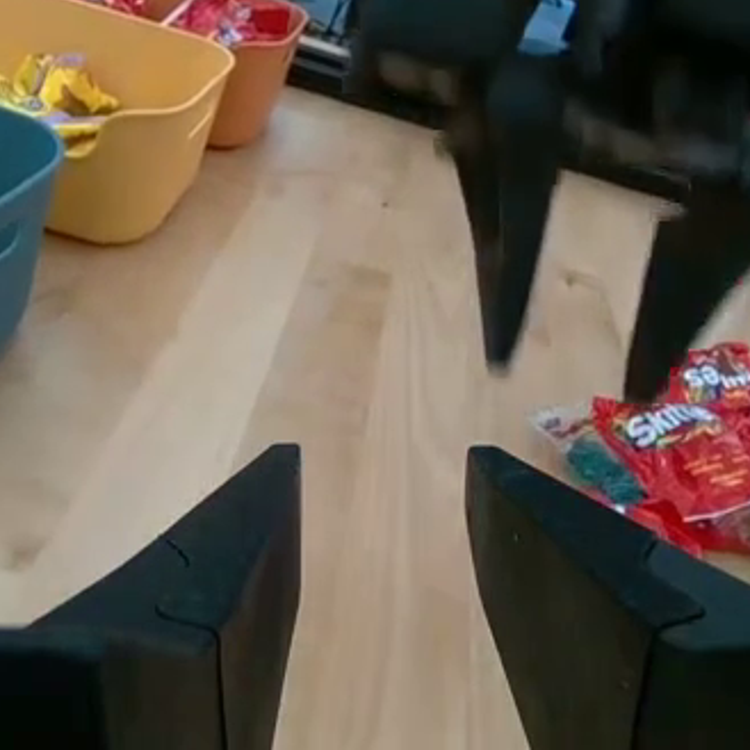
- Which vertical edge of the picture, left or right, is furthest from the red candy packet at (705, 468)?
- left
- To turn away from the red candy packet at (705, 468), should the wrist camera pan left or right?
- left
